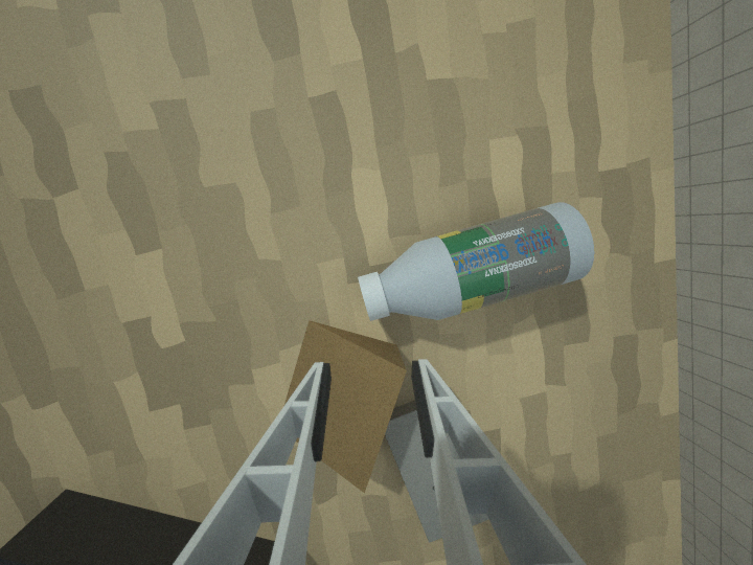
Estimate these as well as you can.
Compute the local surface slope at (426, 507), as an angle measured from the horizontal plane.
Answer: 0°
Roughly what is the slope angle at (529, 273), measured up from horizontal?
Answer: 16°
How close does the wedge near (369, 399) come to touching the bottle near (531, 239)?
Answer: 2 cm
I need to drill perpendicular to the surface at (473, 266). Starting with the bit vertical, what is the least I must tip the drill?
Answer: 15°
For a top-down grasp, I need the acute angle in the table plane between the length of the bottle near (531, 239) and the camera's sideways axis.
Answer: 15°
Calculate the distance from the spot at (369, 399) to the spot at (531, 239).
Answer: 14 cm
